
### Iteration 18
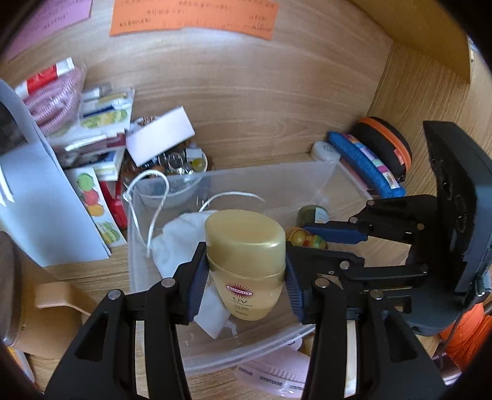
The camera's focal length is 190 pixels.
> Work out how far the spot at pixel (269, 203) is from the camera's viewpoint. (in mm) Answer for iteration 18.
249 mm

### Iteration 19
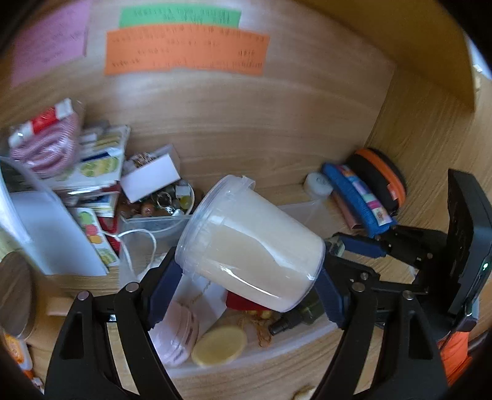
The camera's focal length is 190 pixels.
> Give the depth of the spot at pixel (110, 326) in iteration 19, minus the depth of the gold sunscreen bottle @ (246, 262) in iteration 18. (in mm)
56 mm
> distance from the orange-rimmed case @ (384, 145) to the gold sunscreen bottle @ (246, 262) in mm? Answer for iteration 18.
381 mm

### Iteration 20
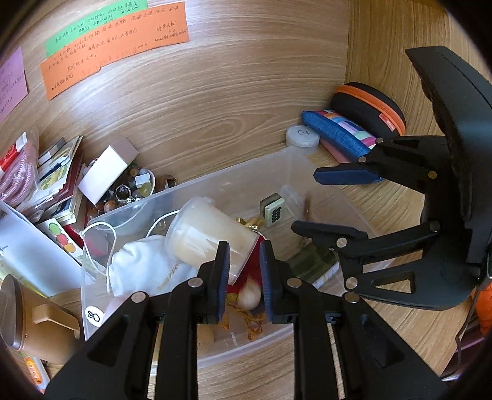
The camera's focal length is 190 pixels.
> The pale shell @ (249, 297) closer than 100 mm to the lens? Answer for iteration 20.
no
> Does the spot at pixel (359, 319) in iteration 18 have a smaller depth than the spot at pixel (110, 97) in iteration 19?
yes
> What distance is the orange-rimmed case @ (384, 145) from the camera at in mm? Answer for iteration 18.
297 mm
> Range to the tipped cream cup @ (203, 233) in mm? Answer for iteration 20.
144 mm
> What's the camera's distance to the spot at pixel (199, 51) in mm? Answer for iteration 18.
175 mm
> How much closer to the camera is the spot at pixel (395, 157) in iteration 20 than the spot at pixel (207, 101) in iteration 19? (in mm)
109 mm
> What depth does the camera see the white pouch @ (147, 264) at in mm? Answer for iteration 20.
148 mm
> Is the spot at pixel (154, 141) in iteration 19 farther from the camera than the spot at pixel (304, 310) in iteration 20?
yes
